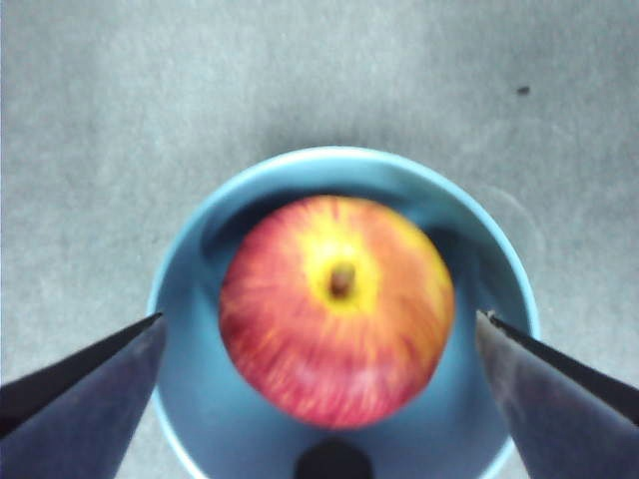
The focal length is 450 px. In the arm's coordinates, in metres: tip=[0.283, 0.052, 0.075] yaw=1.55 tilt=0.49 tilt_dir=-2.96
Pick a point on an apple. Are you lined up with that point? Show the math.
Apple: at (337, 309)
Spot straight below the gripper: (327, 324)
Error right in the image ≈ 0.004 m
Error up in the image ≈ 0.005 m
Image right, in the arm's axes = (cos(yaw), sin(yaw)) = (cos(1.55), sin(1.55)) = (0.021, 1.000)
Image up, in the arm's axes = (-sin(yaw), cos(yaw)) = (-1.000, 0.021)
Move = error right × image right + error up × image up = 0.004 × (0.021, 1.000) + 0.005 × (-1.000, 0.021) = (-0.005, 0.004) m
Target = tip + move = (0.283, 0.052) + (-0.005, 0.004) = (0.278, 0.056) m
Length of the move = √((-0.005)² + 0.004²) = 0.006 m
Lined up (within 0.02 m)? 0.006 < 0.02, so yes
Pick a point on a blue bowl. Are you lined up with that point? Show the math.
Blue bowl: at (199, 269)
Spot straight below the gripper: (327, 324)
Error right in the image ≈ -0.047 m
Error up in the image ≈ 0.016 m
Image right, in the arm's axes = (cos(yaw), sin(yaw)) = (cos(1.55), sin(1.55)) = (0.021, 1.000)
Image up, in the arm's axes = (-sin(yaw), cos(yaw)) = (-1.000, 0.021)
Move = error right × image right + error up × image up = -0.047 × (0.021, 1.000) + 0.016 × (-1.000, 0.021) = (-0.017, -0.047) m
Target = tip + move = (0.283, 0.052) + (-0.017, -0.047) = (0.266, 0.005) m
Length of the move = √((-0.017)² + (-0.047)²) = 0.050 m
Lined up (within 0.02 m)? 0.050 ≥ 0.02, so no
